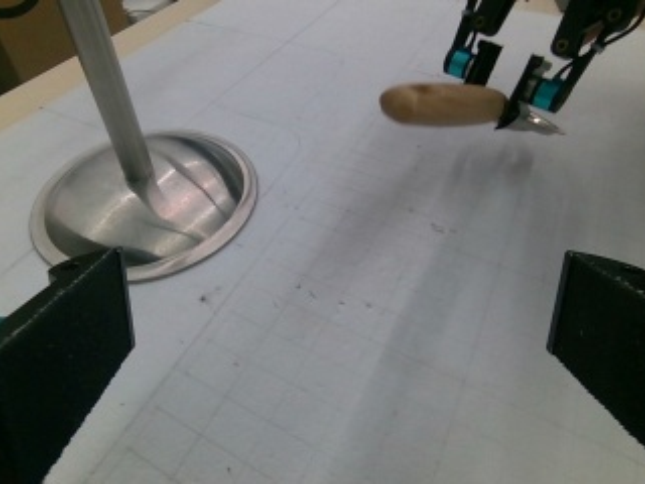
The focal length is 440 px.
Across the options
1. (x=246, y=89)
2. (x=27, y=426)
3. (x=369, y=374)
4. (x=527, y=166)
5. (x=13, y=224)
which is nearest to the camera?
(x=27, y=426)

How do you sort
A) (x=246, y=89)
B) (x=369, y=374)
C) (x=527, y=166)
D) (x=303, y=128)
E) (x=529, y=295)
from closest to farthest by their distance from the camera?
1. (x=369, y=374)
2. (x=529, y=295)
3. (x=527, y=166)
4. (x=303, y=128)
5. (x=246, y=89)

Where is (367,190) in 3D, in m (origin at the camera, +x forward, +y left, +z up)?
(0.306, -0.031, 0.036)

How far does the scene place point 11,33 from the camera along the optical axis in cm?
135.5

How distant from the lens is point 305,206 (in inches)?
11.51

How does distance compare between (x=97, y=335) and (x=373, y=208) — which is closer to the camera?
(x=97, y=335)

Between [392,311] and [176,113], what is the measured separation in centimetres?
25.9

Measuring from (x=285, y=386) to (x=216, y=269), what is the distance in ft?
0.271

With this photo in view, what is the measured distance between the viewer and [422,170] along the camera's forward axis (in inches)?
12.76

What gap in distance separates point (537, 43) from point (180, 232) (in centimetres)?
43.3

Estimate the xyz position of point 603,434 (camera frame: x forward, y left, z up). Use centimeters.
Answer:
(19.6, -12.1, -8.3)

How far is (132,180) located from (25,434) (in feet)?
0.758

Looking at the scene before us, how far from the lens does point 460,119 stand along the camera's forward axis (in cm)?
23.8

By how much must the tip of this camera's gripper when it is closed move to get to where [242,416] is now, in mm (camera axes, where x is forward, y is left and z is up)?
(79, 39, -71)

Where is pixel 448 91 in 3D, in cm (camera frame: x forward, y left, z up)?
(22.8, -6.4, 7.7)

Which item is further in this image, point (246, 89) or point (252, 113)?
point (246, 89)

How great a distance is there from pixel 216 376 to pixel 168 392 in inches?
0.91

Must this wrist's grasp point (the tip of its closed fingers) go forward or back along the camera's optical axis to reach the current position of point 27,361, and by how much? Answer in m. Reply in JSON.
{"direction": "back", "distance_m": 0.052}

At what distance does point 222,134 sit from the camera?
1.154ft

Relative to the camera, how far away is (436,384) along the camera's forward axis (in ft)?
0.682

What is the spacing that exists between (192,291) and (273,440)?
9.4cm

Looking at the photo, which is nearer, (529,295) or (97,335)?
(97,335)

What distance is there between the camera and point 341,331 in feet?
0.741

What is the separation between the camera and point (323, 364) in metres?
0.213

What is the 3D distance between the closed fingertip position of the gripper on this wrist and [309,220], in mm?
171

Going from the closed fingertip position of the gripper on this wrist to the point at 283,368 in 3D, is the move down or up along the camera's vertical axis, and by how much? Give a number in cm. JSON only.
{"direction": "down", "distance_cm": 5.4}

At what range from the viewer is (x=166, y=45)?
1.530 ft
